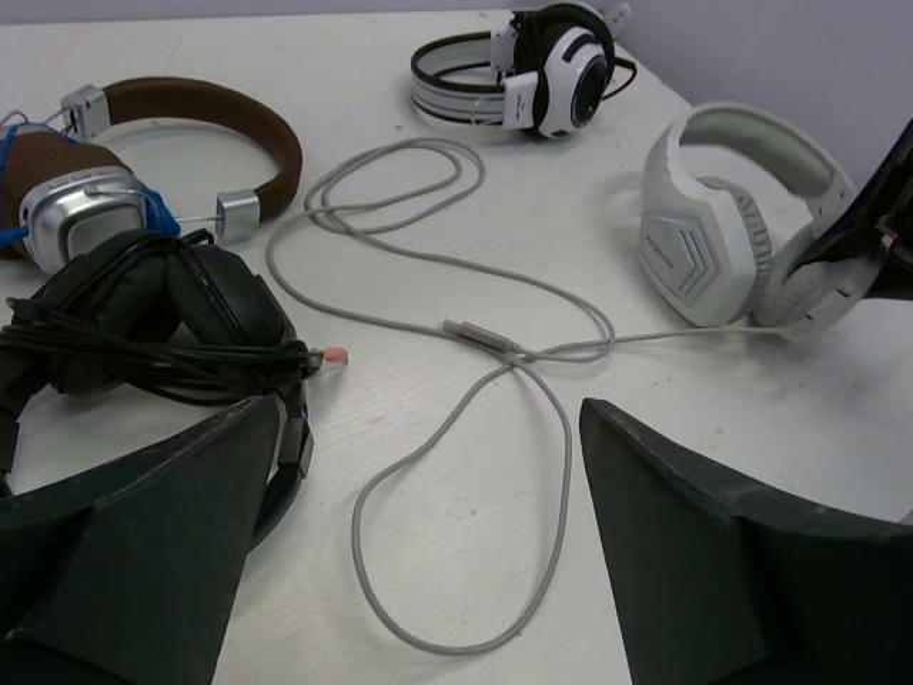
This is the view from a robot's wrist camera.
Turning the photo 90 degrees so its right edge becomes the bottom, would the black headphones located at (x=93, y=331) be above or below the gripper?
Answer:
Above
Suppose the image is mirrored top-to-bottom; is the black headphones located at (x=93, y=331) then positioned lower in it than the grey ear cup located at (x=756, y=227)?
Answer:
No
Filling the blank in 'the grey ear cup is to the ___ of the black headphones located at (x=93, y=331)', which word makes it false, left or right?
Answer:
Left
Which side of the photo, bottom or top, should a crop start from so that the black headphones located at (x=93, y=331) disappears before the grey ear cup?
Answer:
Bottom
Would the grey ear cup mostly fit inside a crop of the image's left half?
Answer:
No
